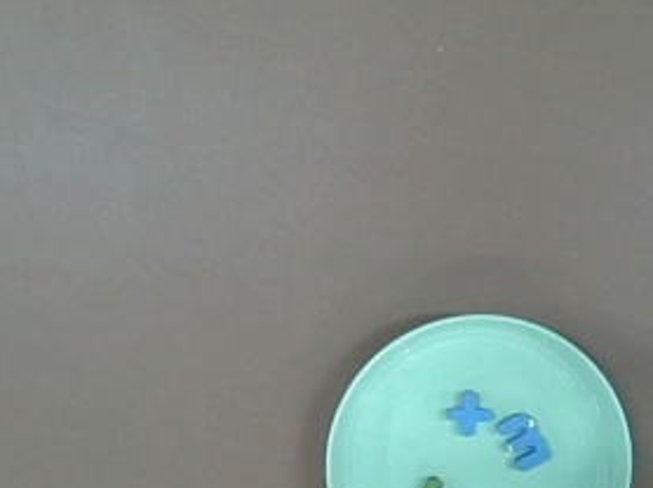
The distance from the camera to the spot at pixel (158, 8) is 61.2 cm.
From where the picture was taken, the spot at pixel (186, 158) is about 61.2 cm away.
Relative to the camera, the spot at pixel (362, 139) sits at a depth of 60.9 cm.
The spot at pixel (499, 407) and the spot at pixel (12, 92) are 38.1 cm apart.
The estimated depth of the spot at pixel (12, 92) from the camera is 61.5 cm.
